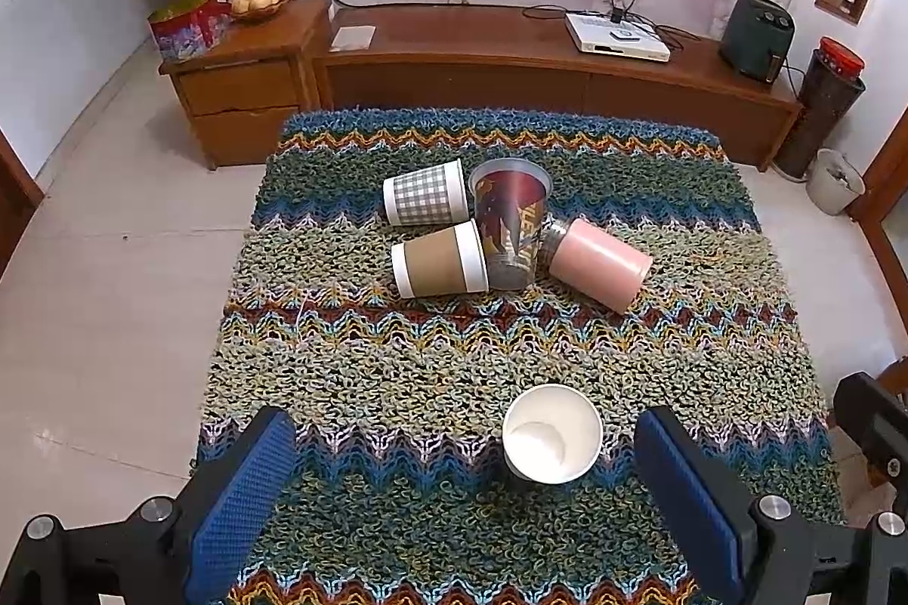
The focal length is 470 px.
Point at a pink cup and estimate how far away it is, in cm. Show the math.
Position in the image: (599, 262)
Edge pixels: (541, 235), (640, 289)
Apparent size = √((640 - 541)² + (289 - 235)²) = 113 px
Physical size ≈ 10.8 cm
Distance from the camera = focal length × physical size / apparent size = 470 × 10.8 / 113 = 44.9 cm
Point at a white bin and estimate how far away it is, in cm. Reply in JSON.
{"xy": [835, 181], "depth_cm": 136.9}
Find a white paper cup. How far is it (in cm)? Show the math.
Position in the image: (551, 443)
Edge pixels: (501, 434), (603, 434)
Apparent size = 603 - 501 = 102 px
Physical size ≈ 7.4 cm
Distance from the camera = focal length × physical size / apparent size = 470 × 7.4 / 102 = 34.1 cm
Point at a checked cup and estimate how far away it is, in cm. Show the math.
Position in the image: (425, 192)
Edge pixels: (383, 205), (465, 190)
Apparent size = √((465 - 383)² + (205 - 190)²) = 83 px
Physical size ≈ 8.7 cm
Distance from the camera = focal length × physical size / apparent size = 470 × 8.7 / 83 = 49.3 cm
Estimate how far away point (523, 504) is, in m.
0.357
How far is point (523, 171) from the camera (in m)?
0.455
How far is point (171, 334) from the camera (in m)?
1.139
